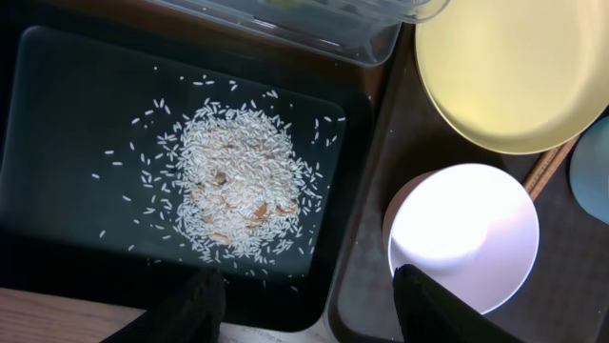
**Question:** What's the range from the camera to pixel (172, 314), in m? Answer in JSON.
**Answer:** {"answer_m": 0.066}

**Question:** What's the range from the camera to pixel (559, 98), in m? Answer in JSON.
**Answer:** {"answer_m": 0.268}

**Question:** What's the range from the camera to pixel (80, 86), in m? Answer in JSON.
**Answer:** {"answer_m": 0.228}

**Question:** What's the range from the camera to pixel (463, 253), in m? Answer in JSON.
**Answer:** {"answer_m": 0.279}

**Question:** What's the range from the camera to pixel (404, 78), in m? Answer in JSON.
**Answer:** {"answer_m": 0.255}

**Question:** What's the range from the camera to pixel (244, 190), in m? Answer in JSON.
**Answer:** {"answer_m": 0.241}

